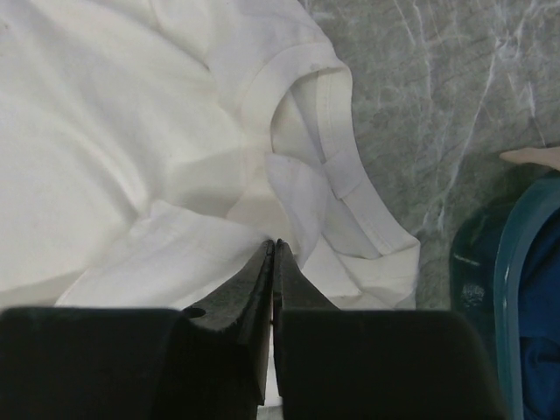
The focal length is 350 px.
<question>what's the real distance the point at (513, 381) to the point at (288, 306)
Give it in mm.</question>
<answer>230</answer>
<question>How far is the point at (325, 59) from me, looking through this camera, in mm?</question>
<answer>241</answer>
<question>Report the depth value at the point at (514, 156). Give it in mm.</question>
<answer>268</answer>
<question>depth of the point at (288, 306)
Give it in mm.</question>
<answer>80</answer>
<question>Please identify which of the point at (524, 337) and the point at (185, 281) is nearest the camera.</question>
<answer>point at (185, 281)</answer>
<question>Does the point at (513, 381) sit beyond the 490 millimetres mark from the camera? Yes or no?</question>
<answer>No.</answer>
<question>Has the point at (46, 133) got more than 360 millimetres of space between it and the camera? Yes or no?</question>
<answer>No.</answer>
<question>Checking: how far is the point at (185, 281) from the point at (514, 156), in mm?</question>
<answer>262</answer>
